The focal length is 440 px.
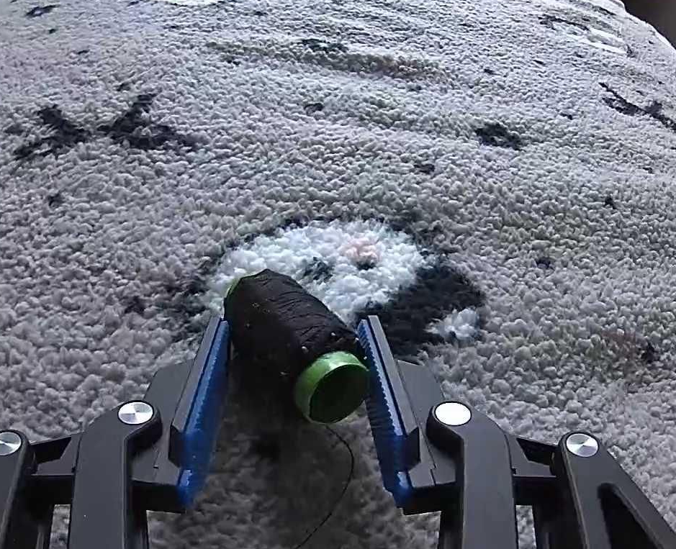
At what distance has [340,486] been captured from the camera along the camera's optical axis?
0.111 m

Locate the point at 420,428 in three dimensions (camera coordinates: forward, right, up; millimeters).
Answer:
(82, 17, -30)

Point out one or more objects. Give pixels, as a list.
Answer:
- black thread spool (291,340)

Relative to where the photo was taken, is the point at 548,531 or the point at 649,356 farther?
the point at 649,356

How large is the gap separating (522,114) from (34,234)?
259mm

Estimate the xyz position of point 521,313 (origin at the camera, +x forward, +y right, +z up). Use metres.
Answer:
(0.152, 0.067, -0.015)

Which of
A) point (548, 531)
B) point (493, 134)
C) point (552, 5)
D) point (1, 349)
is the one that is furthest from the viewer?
point (552, 5)

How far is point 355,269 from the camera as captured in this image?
15.5 centimetres

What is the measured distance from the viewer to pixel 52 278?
13.3cm

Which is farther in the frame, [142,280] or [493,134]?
[493,134]

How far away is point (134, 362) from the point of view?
4.82 inches

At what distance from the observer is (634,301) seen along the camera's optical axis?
16.3cm

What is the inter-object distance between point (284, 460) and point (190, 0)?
0.322 meters

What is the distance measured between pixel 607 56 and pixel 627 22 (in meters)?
0.191

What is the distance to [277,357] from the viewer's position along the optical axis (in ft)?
0.357

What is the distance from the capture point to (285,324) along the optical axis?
0.113m

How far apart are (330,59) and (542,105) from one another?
138 mm

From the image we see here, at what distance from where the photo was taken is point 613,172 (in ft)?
0.706
